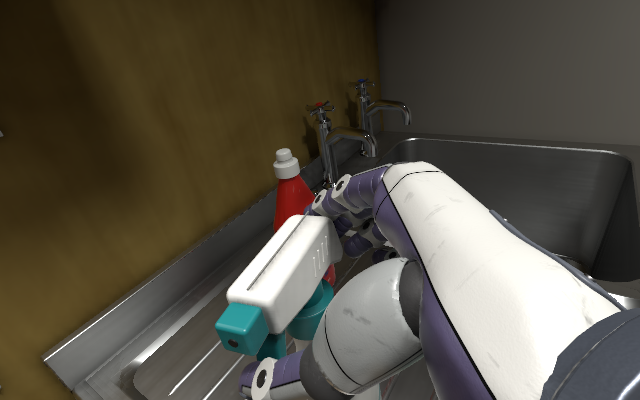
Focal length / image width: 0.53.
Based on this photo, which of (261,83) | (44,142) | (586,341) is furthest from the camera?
(261,83)

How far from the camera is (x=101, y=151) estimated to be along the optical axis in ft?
1.41

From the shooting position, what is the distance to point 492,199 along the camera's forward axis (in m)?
0.90

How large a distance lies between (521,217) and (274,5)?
0.76 m

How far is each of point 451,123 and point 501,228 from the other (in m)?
0.94

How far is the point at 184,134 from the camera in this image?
521mm

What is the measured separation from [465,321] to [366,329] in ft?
0.10

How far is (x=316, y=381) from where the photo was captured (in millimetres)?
112

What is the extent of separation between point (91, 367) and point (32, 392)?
60mm

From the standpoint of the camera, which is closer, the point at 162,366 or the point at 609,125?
the point at 162,366

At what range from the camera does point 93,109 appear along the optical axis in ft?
1.37

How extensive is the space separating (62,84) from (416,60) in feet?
2.64

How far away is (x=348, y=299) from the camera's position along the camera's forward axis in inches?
4.06

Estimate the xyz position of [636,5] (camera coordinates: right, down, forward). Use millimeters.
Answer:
(597, -367, 655)

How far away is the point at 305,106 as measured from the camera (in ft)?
2.36

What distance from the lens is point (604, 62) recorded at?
0.72m

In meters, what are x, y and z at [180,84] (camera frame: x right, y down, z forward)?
(-0.202, -0.167, 0.503)

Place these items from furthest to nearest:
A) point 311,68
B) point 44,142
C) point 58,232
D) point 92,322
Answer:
point 311,68, point 92,322, point 58,232, point 44,142

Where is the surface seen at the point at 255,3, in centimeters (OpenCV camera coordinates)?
(-11.0, -33.5, 59.1)

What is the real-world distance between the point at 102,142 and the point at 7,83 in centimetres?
10.3

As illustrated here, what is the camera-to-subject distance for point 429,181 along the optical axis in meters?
0.12

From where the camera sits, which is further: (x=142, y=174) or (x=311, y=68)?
(x=311, y=68)

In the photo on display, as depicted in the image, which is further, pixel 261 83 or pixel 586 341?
pixel 261 83
